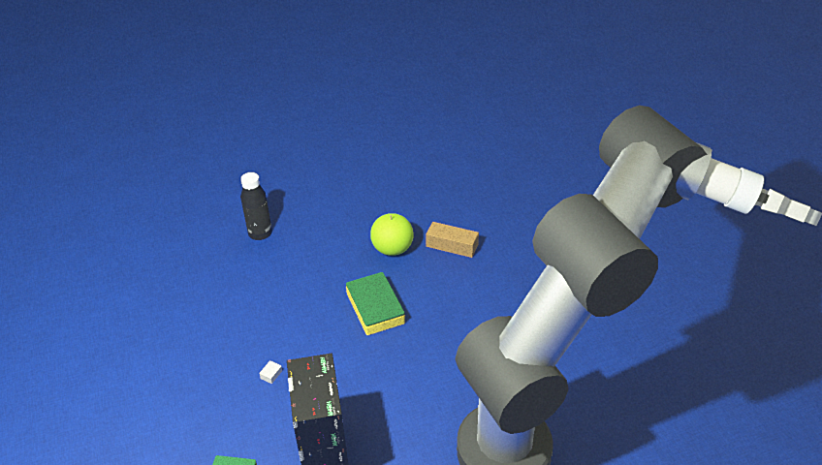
How far is the block located at 270,372 from me, looking through this camera?
A: 0.91 m
B: 1.92 m
C: 1.32 m
C
How far is the sponge located at 375,303 from me, looking through this camera?
A: 2.05 m
B: 1.40 m
B
How far is the box located at 452,239 from me, looking through this camera?
A: 3.95 m
B: 2.44 m
C: 1.51 m
C
How far is point 445,279 from me, looking through this camera?
A: 2.89 m
B: 1.48 m
B
How far is point 336,450 from me, looking through this camera?
A: 0.19 m
B: 0.35 m
C: 1.14 m
D: 0.63 m
C
How far is point 457,369 from me, looking through this camera?
A: 1.33 m
B: 1.87 m
C: 0.95 m
A
What's the depth to point 316,169?
A: 0.90 m
B: 1.72 m
B
How much distance separates the camera from point 634,304?
A: 1.43 m
B: 0.57 m
C: 0.90 m
A
